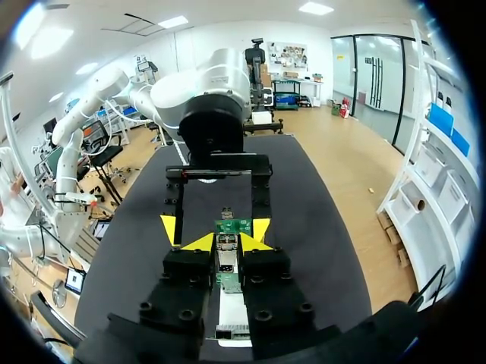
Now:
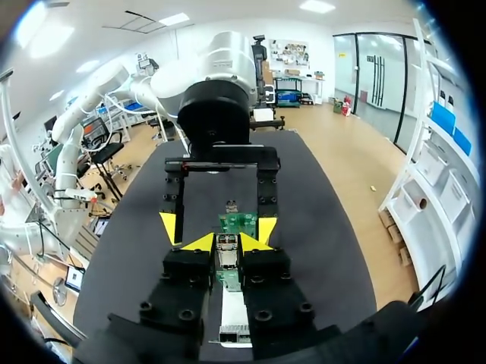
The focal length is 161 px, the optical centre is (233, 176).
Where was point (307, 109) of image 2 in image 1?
[306, 112]
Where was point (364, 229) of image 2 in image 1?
[363, 230]
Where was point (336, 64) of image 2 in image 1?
[334, 66]
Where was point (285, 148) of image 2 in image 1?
[281, 152]
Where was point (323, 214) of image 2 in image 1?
[318, 216]
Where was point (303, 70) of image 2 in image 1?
[301, 73]
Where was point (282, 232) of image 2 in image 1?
[277, 234]
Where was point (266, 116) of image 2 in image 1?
[264, 119]
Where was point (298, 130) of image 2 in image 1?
[295, 133]
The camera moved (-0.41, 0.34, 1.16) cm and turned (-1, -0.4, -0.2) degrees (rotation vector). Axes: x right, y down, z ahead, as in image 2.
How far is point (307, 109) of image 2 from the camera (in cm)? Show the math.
Match in image 1: (306, 112)
Lens distortion: too large to triangulate
Depth ≈ 325.1 cm
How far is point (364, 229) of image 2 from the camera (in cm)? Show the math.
Match in image 1: (363, 230)
Lens distortion: too large to triangulate
Depth ≈ 94.3 cm
